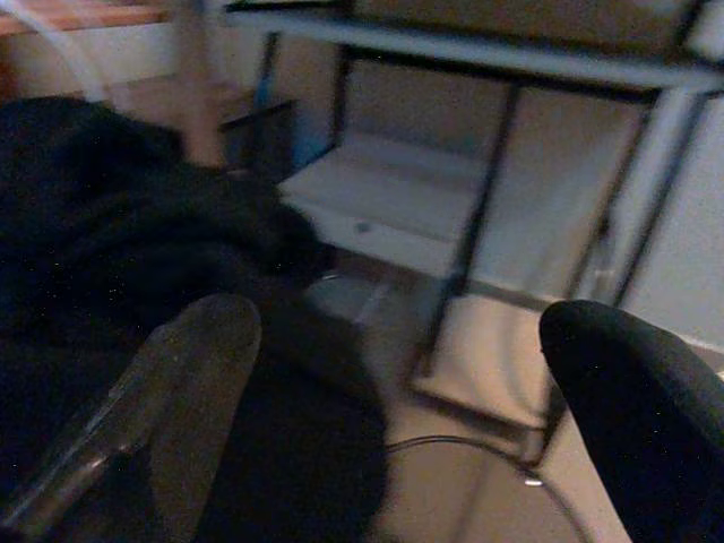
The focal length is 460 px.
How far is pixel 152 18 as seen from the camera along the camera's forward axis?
0.541m

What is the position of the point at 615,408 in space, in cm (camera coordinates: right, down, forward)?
(4.2, 2.3, 7.6)

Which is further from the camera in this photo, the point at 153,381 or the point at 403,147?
the point at 403,147

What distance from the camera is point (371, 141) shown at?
94.9 centimetres

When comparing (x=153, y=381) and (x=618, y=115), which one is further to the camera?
(x=618, y=115)

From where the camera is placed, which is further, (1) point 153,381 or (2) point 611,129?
(2) point 611,129

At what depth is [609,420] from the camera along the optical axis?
7.8 centimetres

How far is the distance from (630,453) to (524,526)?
53.0cm

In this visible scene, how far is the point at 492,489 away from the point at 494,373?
35.6 centimetres

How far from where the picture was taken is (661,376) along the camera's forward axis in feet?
0.218

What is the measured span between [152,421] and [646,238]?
654 mm

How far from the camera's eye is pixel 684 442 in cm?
6.1

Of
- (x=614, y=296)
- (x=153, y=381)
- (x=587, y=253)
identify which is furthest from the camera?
(x=587, y=253)

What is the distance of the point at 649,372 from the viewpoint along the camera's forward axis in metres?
0.068

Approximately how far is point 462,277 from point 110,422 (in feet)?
2.981

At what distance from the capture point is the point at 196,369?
72 mm

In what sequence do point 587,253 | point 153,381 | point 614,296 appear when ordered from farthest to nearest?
point 587,253
point 614,296
point 153,381

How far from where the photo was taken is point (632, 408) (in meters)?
0.072

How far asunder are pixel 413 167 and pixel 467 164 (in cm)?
10.9

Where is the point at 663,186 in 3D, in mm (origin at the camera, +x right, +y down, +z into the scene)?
(368, -104, 564)

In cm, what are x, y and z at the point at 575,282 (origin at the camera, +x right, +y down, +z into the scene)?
(42.6, 2.4, 93.2)

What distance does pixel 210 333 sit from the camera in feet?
0.263

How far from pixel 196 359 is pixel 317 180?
785mm
